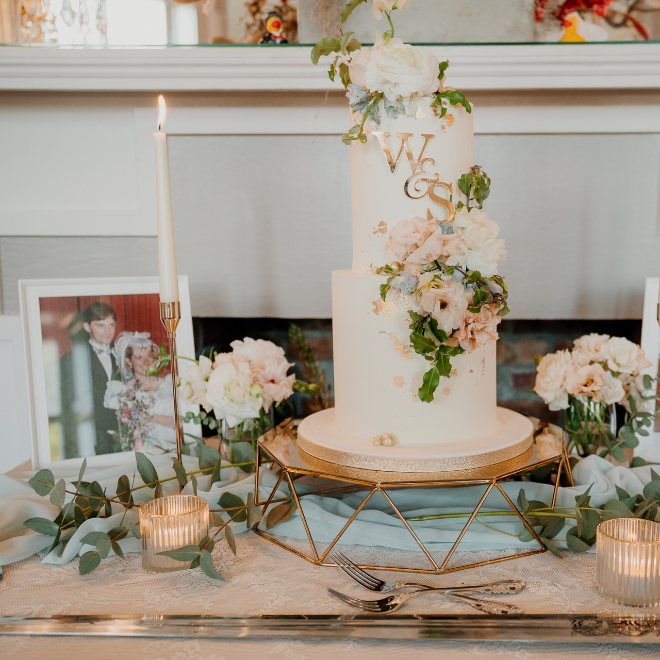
Seen from the camera, the cascading floral arrangement at (448, 281) lies at a depth of 79.8 cm.
The gold cake stand at (386, 485) and the cascading floral arrangement at (448, 281) are 23.6 cm apart.
The nearer to the camera, of the white tiered cake at (388, 319) and the surface at (6, 348), is the white tiered cake at (388, 319).
Measured from the camera, the taper candle at (165, 215) is 88.1 cm away.
The gold cake stand at (386, 485) lies at roughly 80.1 cm from the camera.
The estimated depth of the surface at (473, 267) from the camera is 81.5 cm.
Looking through the camera, the surface at (443, 324) is about 79.8 cm away.
The z-distance from the camera to the surface at (383, 344) is 87.3 cm.
